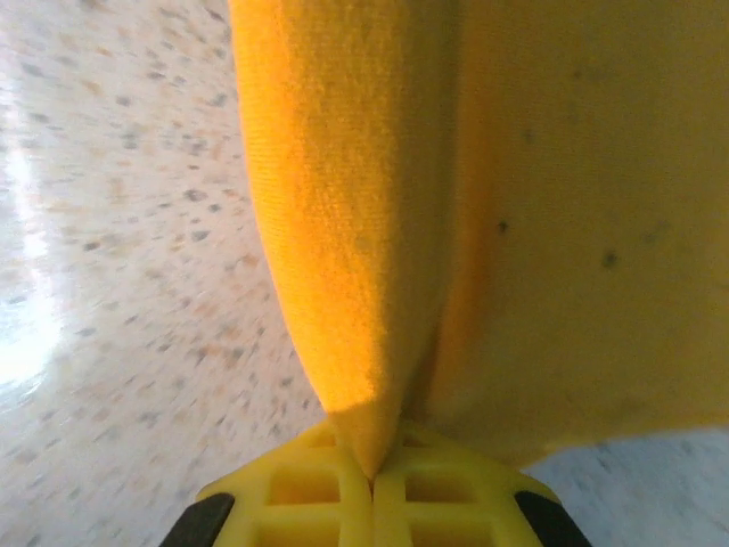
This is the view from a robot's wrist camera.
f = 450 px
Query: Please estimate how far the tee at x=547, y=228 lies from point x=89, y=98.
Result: 11.5 cm
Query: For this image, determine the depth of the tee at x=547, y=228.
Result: 11.7 cm
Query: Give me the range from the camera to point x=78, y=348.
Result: 11.1 cm
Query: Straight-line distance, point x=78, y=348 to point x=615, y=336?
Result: 14.6 cm
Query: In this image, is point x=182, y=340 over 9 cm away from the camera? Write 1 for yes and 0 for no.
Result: 1
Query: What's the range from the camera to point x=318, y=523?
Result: 5.8 cm
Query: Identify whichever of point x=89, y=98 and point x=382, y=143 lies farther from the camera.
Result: Point x=89, y=98
